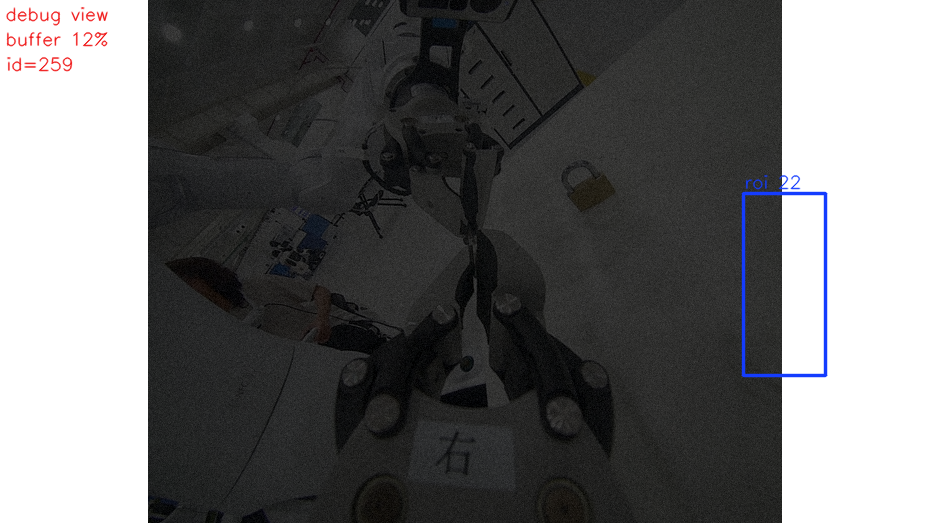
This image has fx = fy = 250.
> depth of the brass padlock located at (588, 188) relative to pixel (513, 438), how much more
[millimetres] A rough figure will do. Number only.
211
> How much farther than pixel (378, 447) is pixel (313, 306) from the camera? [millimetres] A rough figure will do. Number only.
1113
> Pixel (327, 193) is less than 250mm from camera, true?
No.
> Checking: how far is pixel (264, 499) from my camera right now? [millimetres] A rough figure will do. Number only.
267
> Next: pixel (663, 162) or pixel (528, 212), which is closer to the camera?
pixel (663, 162)
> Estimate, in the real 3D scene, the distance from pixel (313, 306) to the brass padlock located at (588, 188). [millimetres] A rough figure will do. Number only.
1283
